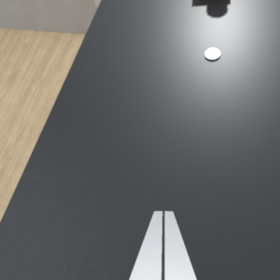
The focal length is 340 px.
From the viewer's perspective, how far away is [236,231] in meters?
0.290

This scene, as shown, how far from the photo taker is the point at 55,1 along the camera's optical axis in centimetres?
144.0

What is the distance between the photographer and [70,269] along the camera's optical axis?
0.990ft

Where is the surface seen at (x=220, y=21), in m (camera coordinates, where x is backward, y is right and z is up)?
(-0.414, 0.099, 0.144)

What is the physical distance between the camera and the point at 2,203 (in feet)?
4.004

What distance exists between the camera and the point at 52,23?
156.5 cm

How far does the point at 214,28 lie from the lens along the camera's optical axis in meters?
0.410

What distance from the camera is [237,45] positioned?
39.1cm

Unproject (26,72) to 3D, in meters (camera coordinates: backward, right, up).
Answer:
(-1.516, -0.490, 0.292)

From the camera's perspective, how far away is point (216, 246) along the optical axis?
287 millimetres

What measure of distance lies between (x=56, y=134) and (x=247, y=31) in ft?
0.820

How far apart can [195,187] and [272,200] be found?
6.9 centimetres

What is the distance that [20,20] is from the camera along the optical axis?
1608mm

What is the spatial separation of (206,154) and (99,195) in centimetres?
11.0

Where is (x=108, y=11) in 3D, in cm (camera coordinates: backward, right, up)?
(-46.0, -4.1, 17.2)
